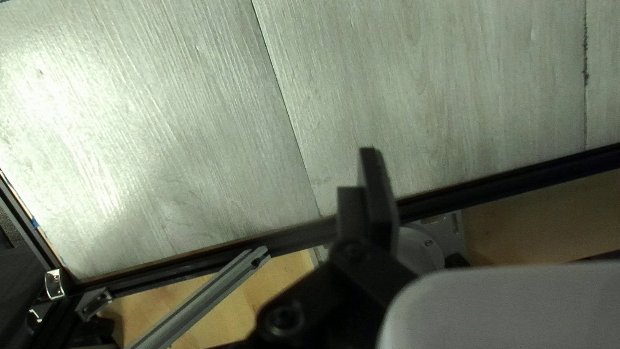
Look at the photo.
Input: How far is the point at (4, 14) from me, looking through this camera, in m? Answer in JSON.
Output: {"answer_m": 0.411}
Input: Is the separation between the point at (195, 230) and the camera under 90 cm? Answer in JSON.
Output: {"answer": true}
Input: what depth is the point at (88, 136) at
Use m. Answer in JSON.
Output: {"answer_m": 0.468}
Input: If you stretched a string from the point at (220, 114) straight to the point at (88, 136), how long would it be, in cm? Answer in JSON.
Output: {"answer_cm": 13.6}
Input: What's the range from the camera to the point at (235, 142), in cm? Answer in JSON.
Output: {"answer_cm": 47.7}
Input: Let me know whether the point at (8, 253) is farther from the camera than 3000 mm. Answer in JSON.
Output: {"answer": false}
